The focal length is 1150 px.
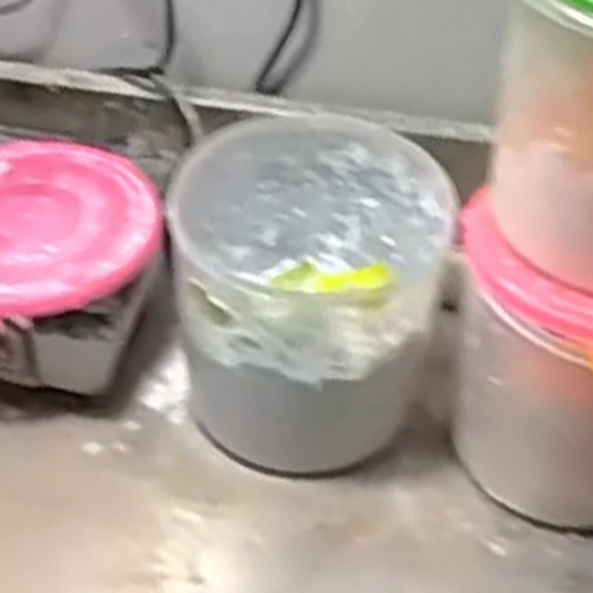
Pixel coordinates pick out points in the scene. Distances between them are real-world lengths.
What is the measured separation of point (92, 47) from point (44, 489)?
0.983 feet

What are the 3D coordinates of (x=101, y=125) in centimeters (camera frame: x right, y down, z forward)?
(-13.4, -11.9, 79.9)

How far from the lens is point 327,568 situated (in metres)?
0.655

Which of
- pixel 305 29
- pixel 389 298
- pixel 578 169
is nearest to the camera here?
pixel 578 169

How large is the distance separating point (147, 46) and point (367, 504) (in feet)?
1.125

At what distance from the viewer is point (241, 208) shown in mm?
726

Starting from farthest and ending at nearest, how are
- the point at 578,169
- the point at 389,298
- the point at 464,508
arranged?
1. the point at 464,508
2. the point at 389,298
3. the point at 578,169

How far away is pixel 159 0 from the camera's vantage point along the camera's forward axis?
763mm

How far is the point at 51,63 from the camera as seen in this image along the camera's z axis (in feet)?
2.642

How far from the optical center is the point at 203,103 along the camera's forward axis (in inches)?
30.67

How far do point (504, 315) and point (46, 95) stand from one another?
0.381 meters

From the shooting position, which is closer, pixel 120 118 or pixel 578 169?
pixel 578 169

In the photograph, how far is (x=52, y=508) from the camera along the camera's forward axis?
0.676 metres

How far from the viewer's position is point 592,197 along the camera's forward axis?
1.745 ft

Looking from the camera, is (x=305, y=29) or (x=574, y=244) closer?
(x=574, y=244)

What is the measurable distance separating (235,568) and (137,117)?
314 mm

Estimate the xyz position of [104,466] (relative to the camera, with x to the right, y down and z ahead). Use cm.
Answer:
(-11.3, 9.9, 70.2)

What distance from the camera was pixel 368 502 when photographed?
2.239 ft

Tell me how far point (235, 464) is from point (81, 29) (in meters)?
0.313

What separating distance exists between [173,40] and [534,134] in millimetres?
310

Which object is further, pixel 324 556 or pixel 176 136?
pixel 176 136

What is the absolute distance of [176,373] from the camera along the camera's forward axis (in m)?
0.749

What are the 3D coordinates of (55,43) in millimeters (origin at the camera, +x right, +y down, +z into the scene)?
(-165, -174, 793)
